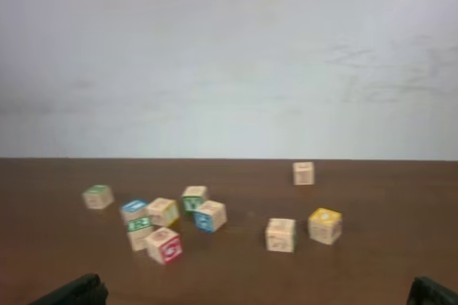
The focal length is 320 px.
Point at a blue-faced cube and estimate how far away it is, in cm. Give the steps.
Position in the image: (210, 213)
Opposite edges: (198, 227), (221, 204)
Apparent span = sqrt((221 - 198)^2 + (227 - 204)^2) = 33 px
True span ≈ 4.6 cm
Distance from the camera = focal length * true span / apparent span = 320 * 4.6 / 33 = 44.6 cm
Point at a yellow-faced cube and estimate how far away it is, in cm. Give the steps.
Position in the image: (326, 219)
Opposite edges: (308, 224), (341, 227)
Apparent span = sqrt((341 - 308)^2 + (227 - 224)^2) = 33 px
True span ≈ 4.2 cm
Distance from the camera = focal length * true span / apparent span = 320 * 4.2 / 33 = 40.7 cm
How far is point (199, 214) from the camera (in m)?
0.44
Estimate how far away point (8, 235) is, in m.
0.49
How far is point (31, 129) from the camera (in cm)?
75.7
